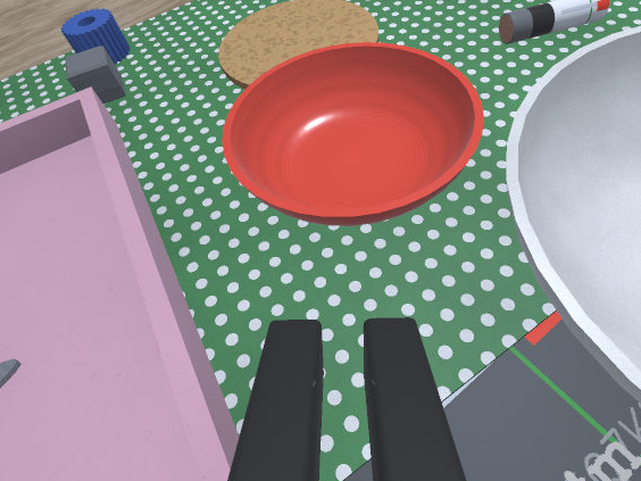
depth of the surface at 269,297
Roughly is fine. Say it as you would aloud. Fourteen centimetres
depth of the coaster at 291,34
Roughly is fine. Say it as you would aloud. Twenty-three centimetres
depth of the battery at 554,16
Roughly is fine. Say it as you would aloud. Twenty centimetres
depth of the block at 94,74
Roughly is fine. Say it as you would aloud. Twenty-one centimetres
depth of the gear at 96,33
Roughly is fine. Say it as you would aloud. Twenty-three centimetres
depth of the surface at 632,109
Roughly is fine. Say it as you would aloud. Fourteen centimetres
